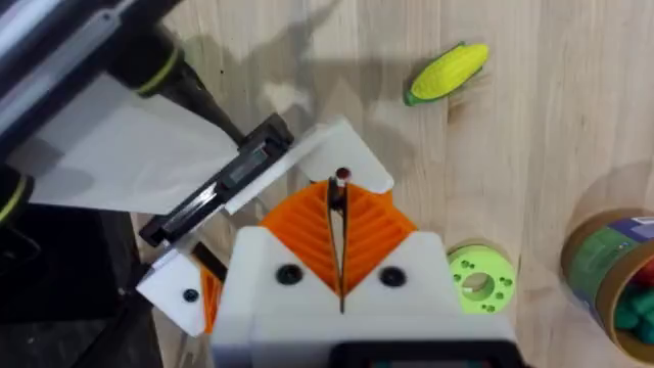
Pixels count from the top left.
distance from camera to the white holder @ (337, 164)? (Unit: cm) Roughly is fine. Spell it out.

Twenty-two centimetres

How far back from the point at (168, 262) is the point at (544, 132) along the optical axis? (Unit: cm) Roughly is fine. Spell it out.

Seventeen centimetres

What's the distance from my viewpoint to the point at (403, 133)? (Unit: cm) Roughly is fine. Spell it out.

Forty centimetres

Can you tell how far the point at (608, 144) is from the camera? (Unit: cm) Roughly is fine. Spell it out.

Forty-one centimetres

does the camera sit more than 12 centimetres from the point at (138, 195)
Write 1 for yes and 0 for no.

1

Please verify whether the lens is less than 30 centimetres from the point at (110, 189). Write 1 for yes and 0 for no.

1

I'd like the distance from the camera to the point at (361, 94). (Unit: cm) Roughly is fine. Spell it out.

Thirty-nine centimetres

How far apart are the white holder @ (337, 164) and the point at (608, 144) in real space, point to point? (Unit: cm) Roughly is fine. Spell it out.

Thirty-five centimetres

